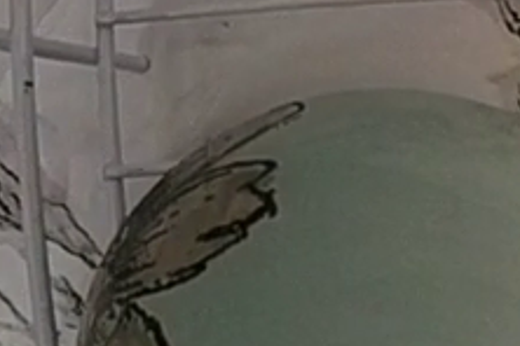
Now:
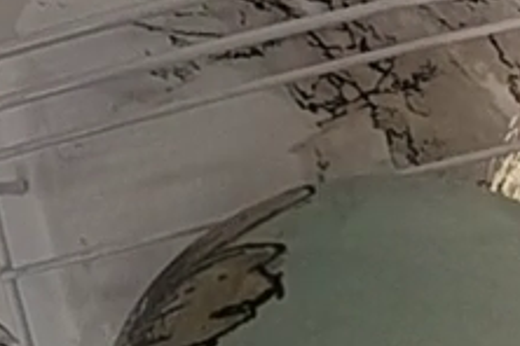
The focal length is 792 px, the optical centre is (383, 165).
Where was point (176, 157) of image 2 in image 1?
[347, 61]
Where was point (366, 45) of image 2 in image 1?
out of view
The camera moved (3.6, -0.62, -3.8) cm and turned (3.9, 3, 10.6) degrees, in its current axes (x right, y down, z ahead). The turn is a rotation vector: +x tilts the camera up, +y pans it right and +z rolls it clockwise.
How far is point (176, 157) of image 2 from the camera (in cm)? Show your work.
Same point in image 1: (347, 61)
Lens distortion: small
Without the rotation = (347, 61) rotated by (-3.9, -3, -10.6) degrees = (292, 127)
Disparity in x = 292 - 176 = 116 px
Pixels from centre = 292 - 383 = -91 px
Depth = (focal length × move right - pixels from centre × move ahead) / disparity = (792 × 3.6 - (-91) × (-3.8)) / 116 = (2851.2 - 345.8) / 116 = 2505.4 / 116 = 21.6 cm
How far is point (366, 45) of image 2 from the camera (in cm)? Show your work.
Same point in image 1: out of view, so can't triangulate
Estimated depth ≈ 21.4 cm
